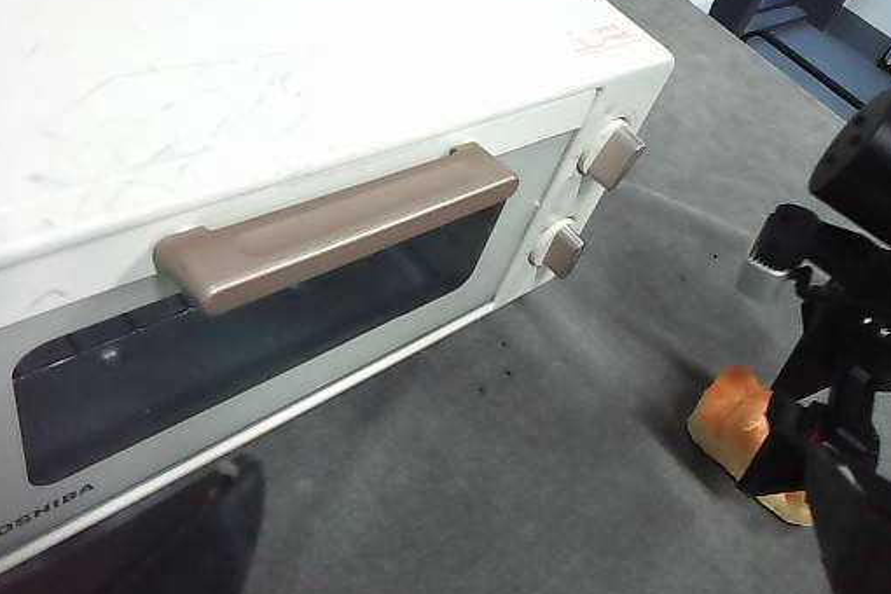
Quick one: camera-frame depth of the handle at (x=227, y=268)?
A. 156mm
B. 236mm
B

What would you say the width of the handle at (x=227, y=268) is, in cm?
2.5cm

